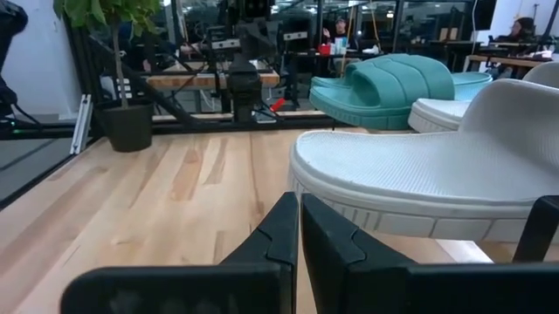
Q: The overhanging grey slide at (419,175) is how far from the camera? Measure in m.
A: 0.15 meters
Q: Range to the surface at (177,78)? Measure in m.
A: 1.71 meters
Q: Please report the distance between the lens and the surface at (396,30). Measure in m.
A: 4.32 meters
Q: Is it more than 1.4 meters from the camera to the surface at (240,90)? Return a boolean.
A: False
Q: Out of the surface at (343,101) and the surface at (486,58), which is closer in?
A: The surface at (343,101)
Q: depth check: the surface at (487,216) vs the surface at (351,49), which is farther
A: The surface at (351,49)
